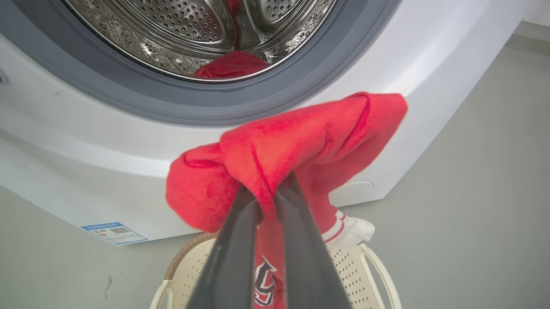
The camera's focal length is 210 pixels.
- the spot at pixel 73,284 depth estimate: 41.1 centimetres
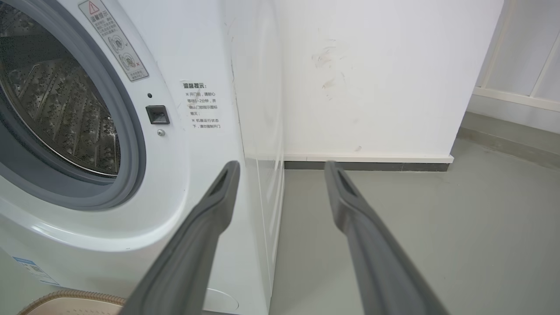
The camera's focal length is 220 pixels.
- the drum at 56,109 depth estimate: 52.1 centimetres
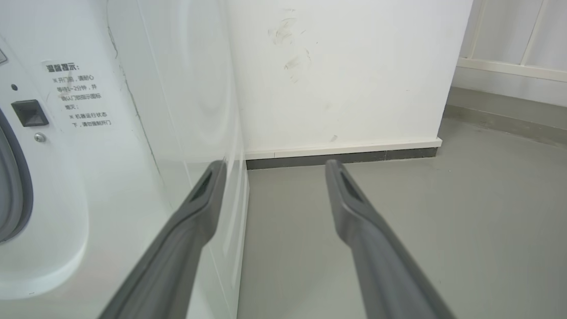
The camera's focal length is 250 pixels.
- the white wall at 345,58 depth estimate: 75.4 centimetres
